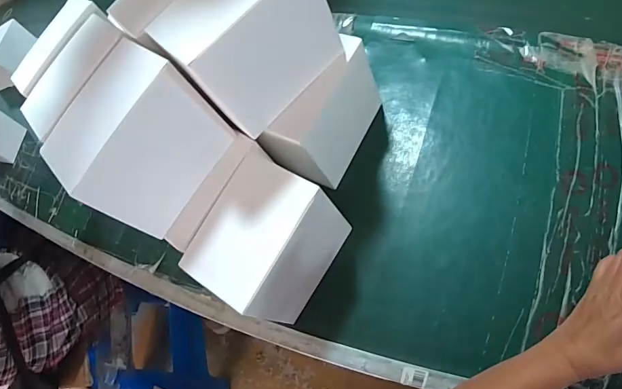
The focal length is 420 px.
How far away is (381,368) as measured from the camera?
371mm

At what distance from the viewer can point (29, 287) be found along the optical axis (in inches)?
26.28

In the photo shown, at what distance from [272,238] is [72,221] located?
0.433 meters

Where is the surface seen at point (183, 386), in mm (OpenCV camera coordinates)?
(-378, 544, 1070)

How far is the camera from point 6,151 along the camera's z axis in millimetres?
655

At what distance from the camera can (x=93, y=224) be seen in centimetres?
56.5

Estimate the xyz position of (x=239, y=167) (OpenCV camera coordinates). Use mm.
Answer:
(-63, -23, 359)

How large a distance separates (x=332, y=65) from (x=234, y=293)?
215 mm

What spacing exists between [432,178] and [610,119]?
0.738 ft

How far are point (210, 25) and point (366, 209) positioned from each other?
0.808 feet

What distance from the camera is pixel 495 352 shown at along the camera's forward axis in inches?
13.48

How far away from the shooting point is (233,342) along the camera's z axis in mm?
1265

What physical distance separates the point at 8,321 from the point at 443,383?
2.433 feet

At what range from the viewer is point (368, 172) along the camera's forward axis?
1.467 ft

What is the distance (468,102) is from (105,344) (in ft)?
2.918

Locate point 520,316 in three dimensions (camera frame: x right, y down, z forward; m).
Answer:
(0.195, 0.116, 0.345)

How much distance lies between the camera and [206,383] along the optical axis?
1.148 m

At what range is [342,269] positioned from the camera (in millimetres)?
419
